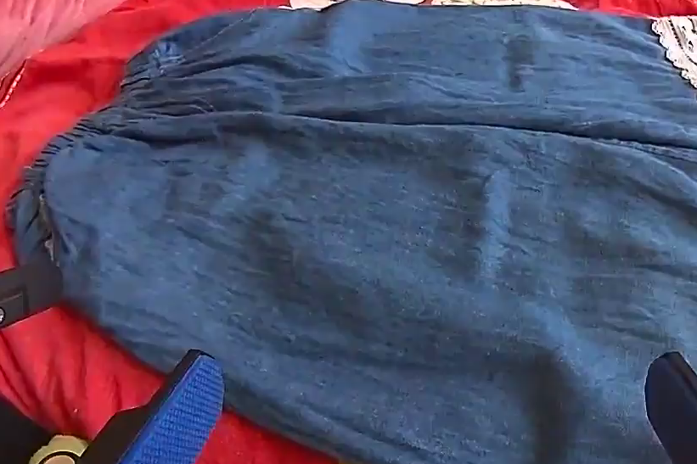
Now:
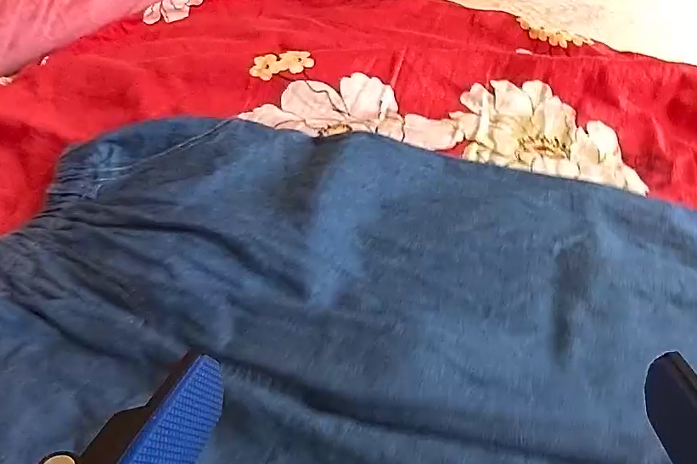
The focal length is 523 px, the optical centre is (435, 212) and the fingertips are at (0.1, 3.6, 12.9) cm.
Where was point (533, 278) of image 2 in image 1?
[491, 57]
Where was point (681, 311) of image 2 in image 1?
[611, 68]
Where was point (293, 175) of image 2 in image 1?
[309, 29]
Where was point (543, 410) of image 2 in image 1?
[504, 104]
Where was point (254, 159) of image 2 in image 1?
[279, 24]
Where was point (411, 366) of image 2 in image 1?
[406, 90]
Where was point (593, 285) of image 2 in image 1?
[536, 56]
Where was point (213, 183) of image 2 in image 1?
[253, 39]
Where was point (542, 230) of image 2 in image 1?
[494, 32]
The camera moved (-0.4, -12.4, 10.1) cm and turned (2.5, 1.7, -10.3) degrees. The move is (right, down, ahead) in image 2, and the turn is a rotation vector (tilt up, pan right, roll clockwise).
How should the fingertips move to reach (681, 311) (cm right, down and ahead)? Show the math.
Match in image 1: (611, 68)
Lens distortion: too large to triangulate
Depth ≈ 27.1 cm
Right of the camera ≈ 14.1 cm
Down from the camera ≈ 5.7 cm
From the fingertips = (right, down, depth) - fingertips = (14.1, 5.7, 27.1) - (0.1, 3.6, 12.9) = (14.0, 2.1, 14.2) cm
Would the fingertips close on that exact spot? no
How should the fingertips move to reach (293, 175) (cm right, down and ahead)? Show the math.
Match in image 1: (309, 29)
Lens distortion: too large to triangulate
Depth ≈ 28.9 cm
Right of the camera ≈ -8.1 cm
Down from the camera ≈ -2.1 cm
From the fingertips = (right, down, depth) - fingertips = (-8.1, -2.1, 28.9) - (0.1, 3.6, 12.9) = (-8.2, -5.7, 16.0) cm
Would the fingertips close on that exact spot? no
